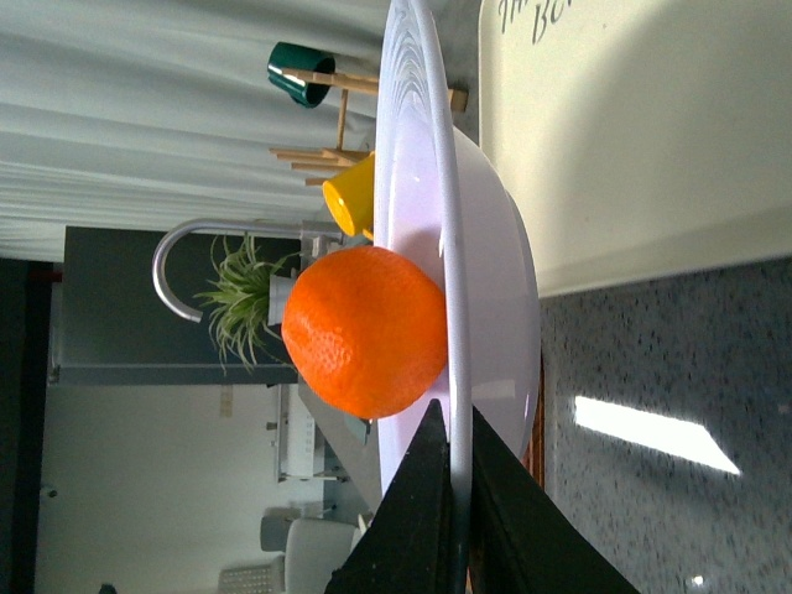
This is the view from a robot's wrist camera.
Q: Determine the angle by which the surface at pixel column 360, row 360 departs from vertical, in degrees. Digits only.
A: 24
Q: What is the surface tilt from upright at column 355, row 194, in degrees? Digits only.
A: 6
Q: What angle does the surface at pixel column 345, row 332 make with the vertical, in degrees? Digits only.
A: 36
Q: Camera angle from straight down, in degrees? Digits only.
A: 75
